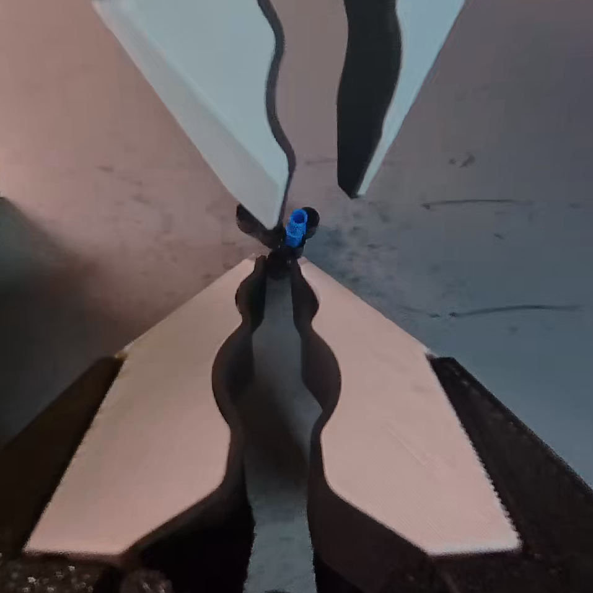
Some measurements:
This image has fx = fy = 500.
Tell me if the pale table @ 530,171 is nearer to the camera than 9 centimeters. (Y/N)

N.

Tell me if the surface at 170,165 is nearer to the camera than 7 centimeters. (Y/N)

N.

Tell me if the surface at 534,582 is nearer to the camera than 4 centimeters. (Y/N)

N.

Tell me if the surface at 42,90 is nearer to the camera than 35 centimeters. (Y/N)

Y.

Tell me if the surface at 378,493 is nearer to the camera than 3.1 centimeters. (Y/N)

N.

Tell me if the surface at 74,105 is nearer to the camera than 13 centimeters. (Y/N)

N.

